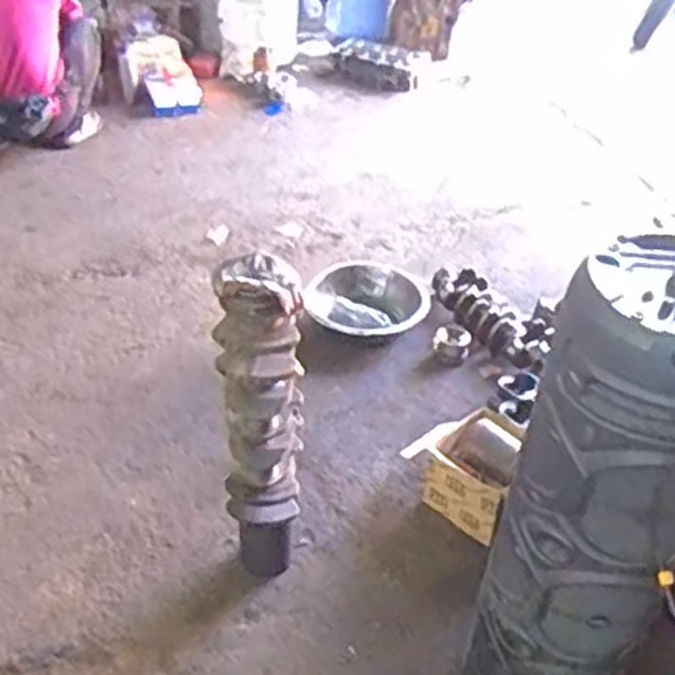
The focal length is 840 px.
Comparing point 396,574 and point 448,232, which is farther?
point 448,232

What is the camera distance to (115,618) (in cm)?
163.6

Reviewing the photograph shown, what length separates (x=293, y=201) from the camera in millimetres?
2893

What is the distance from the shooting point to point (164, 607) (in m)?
1.654

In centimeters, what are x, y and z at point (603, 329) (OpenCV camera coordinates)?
(31.8, -0.8, 103.2)

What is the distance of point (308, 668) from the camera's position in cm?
158.1

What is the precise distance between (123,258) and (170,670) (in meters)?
1.416

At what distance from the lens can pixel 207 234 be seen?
8.923ft

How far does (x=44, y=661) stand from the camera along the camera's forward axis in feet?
5.083

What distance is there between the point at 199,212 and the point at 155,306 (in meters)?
0.492

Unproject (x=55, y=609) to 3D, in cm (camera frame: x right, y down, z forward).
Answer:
(-57.0, 54.9, 163.7)

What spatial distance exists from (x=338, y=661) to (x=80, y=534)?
2.053ft

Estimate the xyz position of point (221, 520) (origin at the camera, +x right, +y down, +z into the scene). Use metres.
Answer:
(-0.257, 0.404, 1.818)

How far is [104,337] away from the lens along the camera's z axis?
231.4 centimetres

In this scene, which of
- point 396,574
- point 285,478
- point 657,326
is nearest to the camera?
point 657,326

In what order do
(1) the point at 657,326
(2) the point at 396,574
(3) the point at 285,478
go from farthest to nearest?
(2) the point at 396,574, (3) the point at 285,478, (1) the point at 657,326

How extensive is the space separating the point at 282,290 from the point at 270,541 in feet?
2.171

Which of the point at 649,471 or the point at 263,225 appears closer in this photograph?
the point at 649,471

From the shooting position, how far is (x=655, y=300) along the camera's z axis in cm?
102.8

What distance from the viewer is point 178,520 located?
71.59 inches

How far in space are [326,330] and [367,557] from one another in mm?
740

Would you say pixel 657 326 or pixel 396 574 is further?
pixel 396 574

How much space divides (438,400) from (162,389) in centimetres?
71.0
